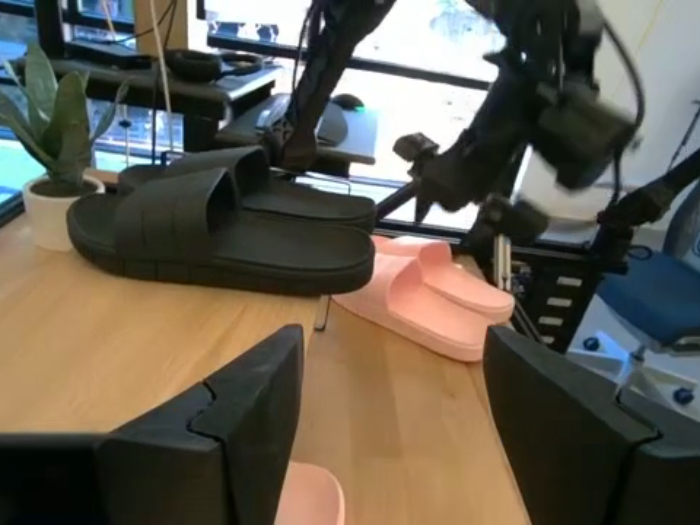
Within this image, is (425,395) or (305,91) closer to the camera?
(425,395)

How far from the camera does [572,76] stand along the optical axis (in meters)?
0.409

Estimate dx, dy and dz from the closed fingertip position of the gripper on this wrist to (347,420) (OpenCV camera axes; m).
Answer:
(-0.013, 0.131, 0.340)

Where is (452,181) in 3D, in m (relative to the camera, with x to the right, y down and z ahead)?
(0.102, -0.080, 0.467)

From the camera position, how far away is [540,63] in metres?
0.414

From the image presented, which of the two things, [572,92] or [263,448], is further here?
[572,92]

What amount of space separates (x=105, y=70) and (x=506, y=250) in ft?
3.022

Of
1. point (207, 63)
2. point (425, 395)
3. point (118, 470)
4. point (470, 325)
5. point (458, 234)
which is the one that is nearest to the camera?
point (118, 470)

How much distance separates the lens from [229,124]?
1.075 metres

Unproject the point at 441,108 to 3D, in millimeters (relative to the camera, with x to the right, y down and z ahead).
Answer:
(678, -1143, 3521)

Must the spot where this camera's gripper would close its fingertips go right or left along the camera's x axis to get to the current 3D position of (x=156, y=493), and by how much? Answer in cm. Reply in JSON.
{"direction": "left", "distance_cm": 2.9}

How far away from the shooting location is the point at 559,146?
1.375ft

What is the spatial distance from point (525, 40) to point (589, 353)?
1.835m

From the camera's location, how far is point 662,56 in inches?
110.98

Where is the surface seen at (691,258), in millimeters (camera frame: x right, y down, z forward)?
(1330, -14, 1813)

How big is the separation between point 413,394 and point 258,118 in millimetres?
833

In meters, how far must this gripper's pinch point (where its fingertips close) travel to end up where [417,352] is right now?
0.468

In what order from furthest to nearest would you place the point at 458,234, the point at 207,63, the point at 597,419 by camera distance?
the point at 207,63 → the point at 458,234 → the point at 597,419

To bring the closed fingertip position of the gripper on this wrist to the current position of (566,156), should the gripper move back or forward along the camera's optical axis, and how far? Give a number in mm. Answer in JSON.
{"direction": "forward", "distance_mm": 308}

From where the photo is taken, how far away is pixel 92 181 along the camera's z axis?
2.163 feet

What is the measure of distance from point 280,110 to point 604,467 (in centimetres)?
120.2

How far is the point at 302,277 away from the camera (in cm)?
33.8

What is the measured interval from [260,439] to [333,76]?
0.618m

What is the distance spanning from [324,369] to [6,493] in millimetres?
483

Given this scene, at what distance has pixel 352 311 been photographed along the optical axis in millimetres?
619

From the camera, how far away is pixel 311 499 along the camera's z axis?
1.181 feet

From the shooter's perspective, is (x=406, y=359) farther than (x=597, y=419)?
Yes
